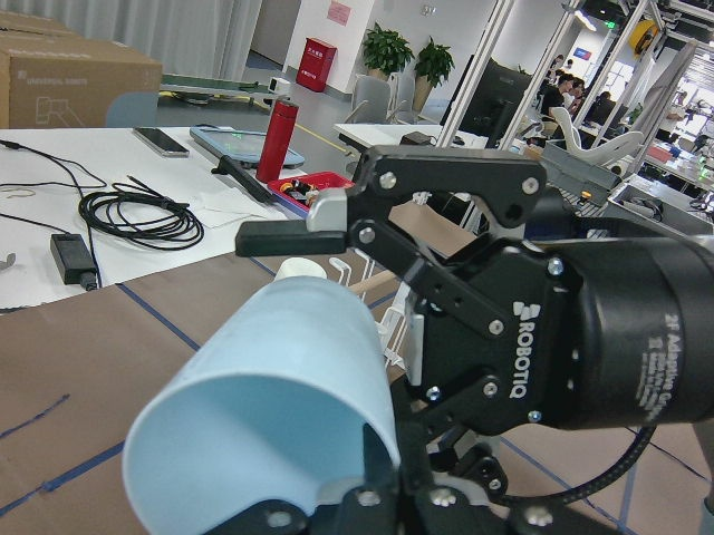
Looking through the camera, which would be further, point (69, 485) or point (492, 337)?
point (69, 485)

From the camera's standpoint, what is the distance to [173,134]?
4.819ft

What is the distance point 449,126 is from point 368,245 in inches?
44.90

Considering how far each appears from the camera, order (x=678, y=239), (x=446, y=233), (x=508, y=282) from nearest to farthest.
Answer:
(x=508, y=282) → (x=678, y=239) → (x=446, y=233)

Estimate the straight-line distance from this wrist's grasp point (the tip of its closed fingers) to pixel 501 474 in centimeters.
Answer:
7.9

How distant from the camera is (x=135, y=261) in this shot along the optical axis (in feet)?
2.987

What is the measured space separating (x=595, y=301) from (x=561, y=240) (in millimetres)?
35

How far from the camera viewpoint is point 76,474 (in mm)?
475

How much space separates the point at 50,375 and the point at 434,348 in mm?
524

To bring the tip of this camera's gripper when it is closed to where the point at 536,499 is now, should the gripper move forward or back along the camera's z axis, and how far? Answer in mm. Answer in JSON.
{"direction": "back", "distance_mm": 48}

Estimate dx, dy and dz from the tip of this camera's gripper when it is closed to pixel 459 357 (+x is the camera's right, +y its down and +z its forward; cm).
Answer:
(2.5, -2.4, 3.4)

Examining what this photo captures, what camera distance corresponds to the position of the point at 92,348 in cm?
60.9

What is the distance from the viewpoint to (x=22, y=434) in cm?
48.9

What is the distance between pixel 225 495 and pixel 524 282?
0.127m

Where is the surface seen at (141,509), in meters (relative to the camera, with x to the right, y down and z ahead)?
(-0.066, 0.072, 0.153)

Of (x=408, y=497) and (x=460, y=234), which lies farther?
(x=460, y=234)

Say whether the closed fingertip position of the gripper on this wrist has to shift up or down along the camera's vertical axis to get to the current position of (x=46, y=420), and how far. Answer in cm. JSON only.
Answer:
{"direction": "down", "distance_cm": 9.5}

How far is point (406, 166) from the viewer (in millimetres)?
170

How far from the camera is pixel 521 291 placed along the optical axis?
189 millimetres

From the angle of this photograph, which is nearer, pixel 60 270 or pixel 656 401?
pixel 656 401

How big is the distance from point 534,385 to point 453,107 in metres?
1.128

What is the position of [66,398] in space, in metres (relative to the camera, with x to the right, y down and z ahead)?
(-0.310, 0.138, 0.539)

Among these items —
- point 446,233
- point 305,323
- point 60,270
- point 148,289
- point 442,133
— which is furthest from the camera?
point 446,233

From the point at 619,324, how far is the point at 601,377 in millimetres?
19

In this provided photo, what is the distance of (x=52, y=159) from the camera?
110.5cm

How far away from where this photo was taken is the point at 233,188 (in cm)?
130.3

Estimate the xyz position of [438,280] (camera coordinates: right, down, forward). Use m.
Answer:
(0.027, 0.005, 0.179)
